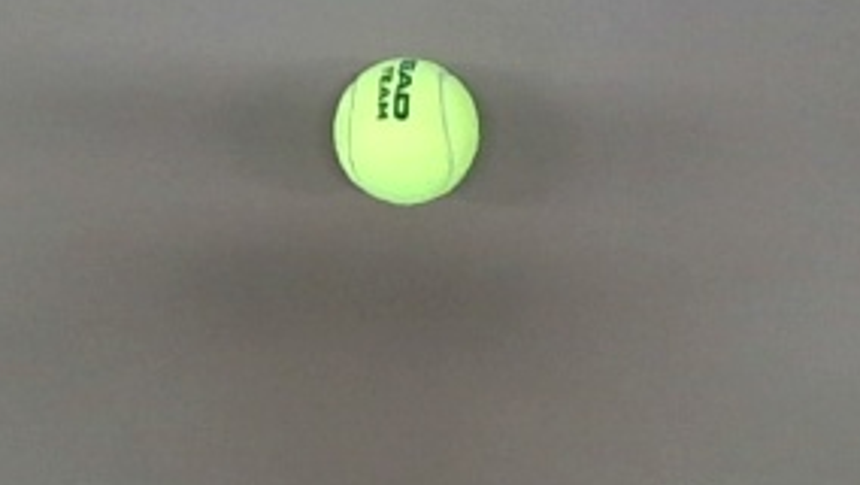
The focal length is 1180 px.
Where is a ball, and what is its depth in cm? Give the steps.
Position in the image: (407, 131)
Edge pixels: (331, 131), (479, 131)
Size in the image = 479 - 331 = 148 px
True size ≈ 6.5 cm
Distance = focal length · true size / size in the image = 1180 · 6.5 / 148 = 51.8 cm
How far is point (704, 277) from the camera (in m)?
0.58
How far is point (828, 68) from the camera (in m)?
0.56
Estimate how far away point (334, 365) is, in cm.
59.2
